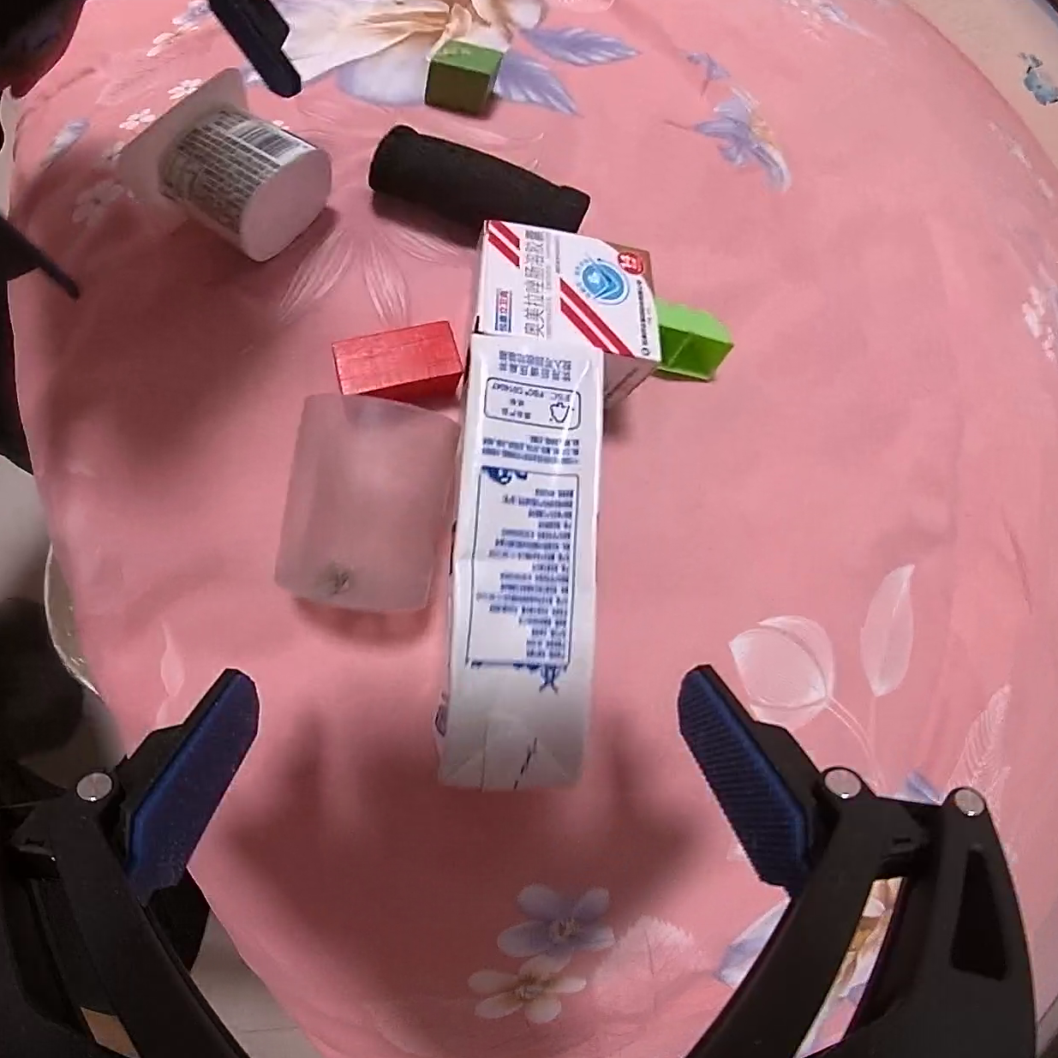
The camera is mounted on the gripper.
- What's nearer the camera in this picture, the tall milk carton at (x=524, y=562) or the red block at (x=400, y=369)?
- The tall milk carton.
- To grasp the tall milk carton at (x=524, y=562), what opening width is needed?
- ~3.6 cm.
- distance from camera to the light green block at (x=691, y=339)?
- ~17.3 cm.
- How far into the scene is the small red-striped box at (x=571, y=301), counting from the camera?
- ~14.0 cm.
